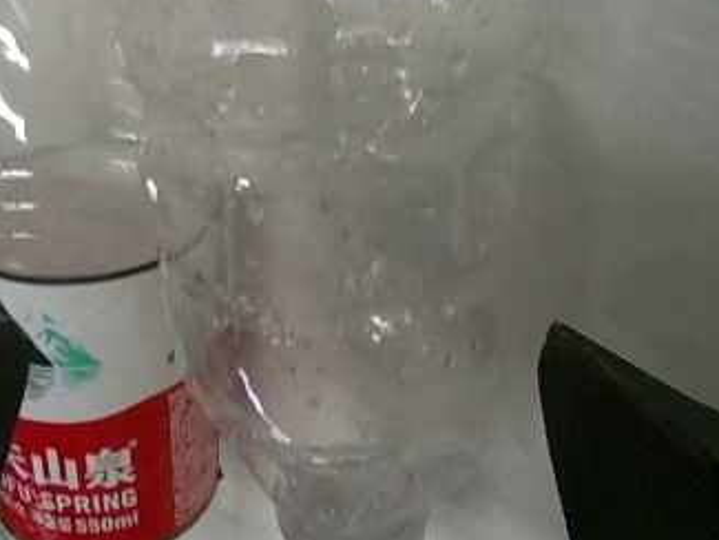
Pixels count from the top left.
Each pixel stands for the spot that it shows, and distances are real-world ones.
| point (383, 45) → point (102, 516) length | 132 millimeters. |
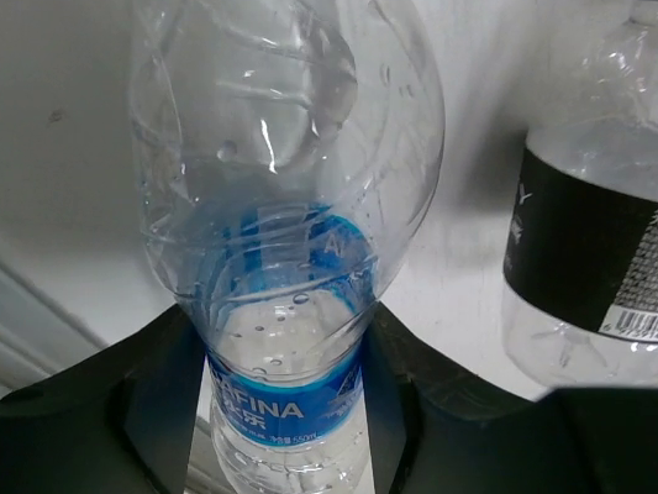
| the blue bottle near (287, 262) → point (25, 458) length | 77 millimeters. |
